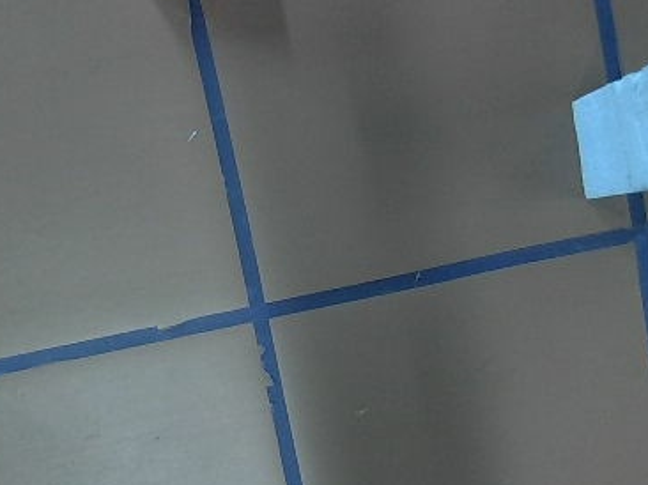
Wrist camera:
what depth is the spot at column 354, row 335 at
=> The depth is 0.510 m.
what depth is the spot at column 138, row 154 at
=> The depth is 0.502 m.
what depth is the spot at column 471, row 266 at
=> The depth is 0.515 m.
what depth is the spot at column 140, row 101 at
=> The depth is 0.502 m.
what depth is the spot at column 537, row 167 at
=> The depth is 0.519 m.
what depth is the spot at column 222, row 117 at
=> The depth is 0.505 m.
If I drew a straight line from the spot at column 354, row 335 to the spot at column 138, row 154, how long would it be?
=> It comes to 0.173 m.
